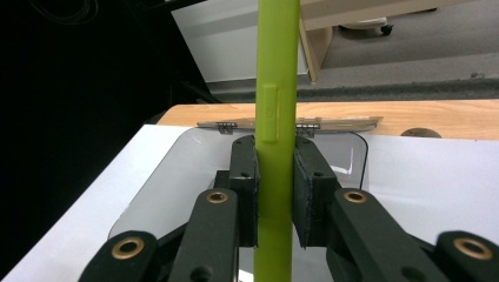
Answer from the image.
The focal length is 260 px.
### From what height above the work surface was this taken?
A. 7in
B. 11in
B

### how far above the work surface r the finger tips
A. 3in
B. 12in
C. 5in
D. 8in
D

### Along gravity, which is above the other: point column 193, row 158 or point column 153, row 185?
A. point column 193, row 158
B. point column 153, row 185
B

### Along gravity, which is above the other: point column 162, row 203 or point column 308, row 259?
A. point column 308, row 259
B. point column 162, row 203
B

